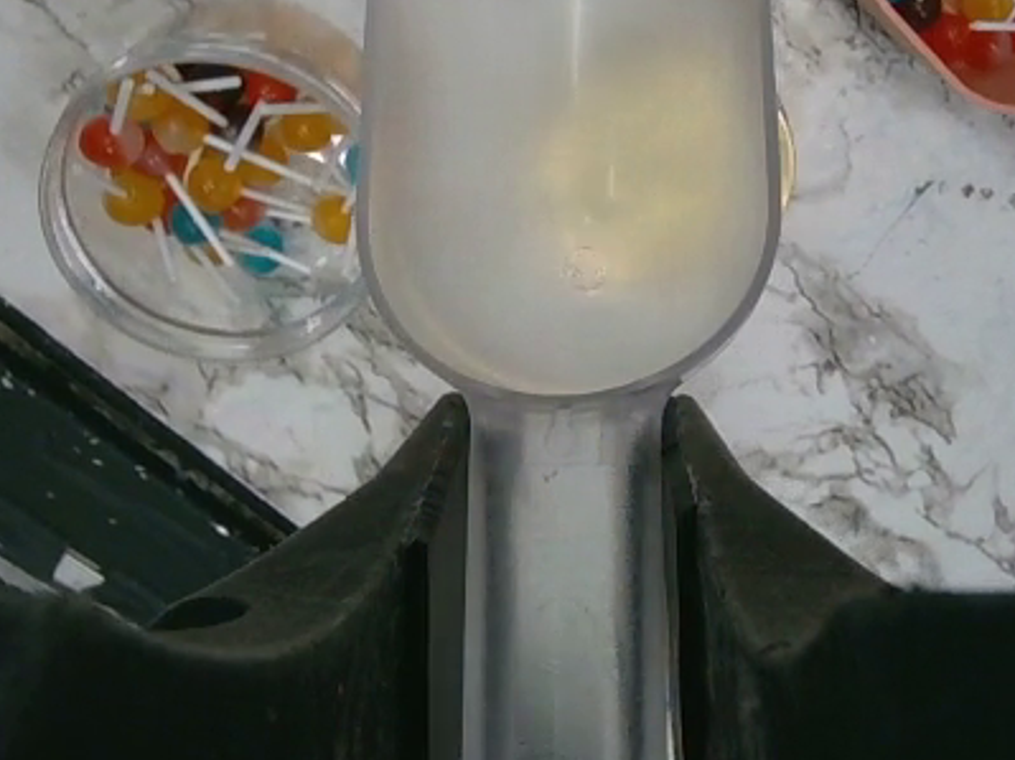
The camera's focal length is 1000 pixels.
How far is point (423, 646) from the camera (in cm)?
8.1
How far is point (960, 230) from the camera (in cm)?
34.6
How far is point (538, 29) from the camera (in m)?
0.131
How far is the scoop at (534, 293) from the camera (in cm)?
12.9
